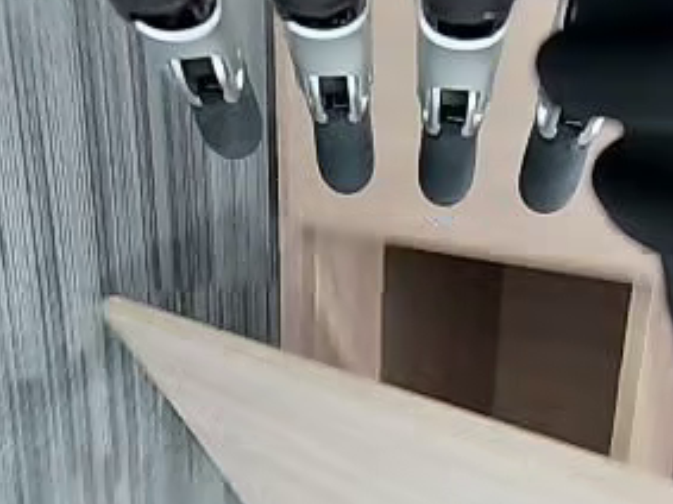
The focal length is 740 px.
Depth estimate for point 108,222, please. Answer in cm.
71.5 cm
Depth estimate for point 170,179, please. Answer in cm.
75.3 cm
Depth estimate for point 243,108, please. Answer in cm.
17.3 cm
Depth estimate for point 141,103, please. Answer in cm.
72.6 cm
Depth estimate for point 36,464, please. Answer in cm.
68.9 cm
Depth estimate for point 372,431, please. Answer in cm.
48.4 cm
